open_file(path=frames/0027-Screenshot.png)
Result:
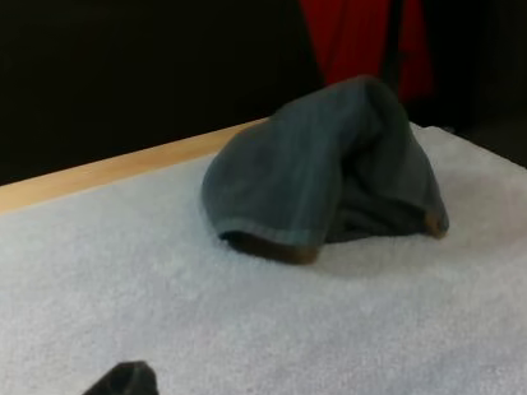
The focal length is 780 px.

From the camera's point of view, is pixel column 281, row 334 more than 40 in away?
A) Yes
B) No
B)
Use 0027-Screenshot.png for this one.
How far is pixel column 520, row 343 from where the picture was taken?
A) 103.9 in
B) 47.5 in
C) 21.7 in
C)
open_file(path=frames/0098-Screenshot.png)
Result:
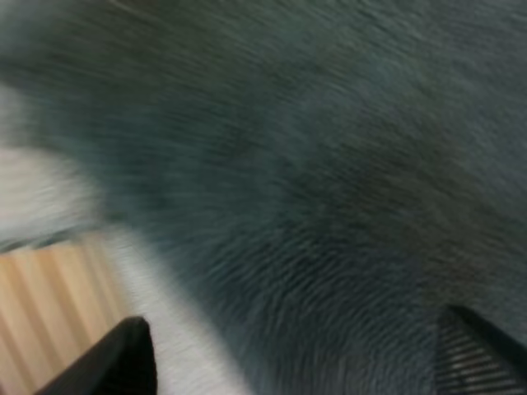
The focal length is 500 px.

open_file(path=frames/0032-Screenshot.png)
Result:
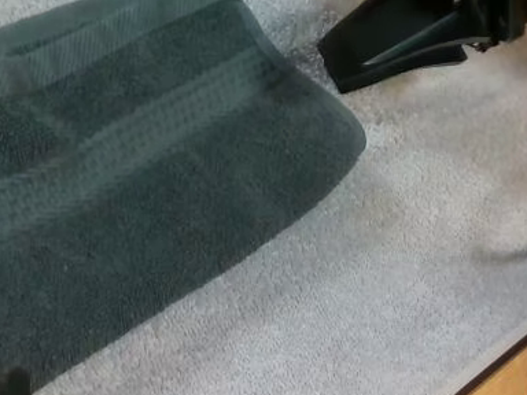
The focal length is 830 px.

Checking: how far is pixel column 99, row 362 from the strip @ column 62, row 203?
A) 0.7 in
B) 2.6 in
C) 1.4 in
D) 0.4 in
B)
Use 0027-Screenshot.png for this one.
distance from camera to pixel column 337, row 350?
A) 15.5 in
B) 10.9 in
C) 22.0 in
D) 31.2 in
C)
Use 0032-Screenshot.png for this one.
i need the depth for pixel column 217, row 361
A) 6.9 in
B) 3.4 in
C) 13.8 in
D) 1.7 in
C)
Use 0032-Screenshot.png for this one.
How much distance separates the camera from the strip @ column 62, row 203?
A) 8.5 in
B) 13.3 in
B)
